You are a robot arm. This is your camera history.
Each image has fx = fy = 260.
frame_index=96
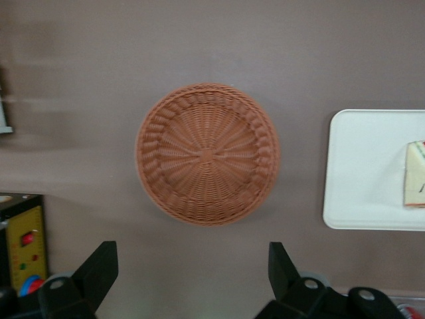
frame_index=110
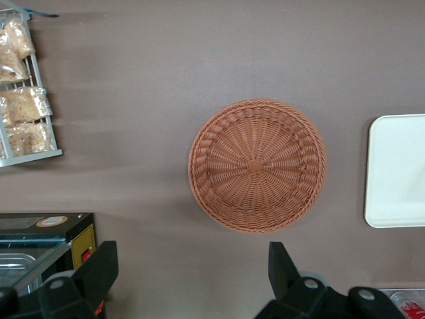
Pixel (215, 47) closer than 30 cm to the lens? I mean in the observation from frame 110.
no
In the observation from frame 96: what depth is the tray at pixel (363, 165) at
55.9 cm
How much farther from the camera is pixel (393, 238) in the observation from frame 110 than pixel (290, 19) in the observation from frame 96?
10.5 cm
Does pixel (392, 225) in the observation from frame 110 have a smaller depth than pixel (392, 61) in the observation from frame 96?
no
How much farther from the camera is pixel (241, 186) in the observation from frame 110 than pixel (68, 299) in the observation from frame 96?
50.4 cm
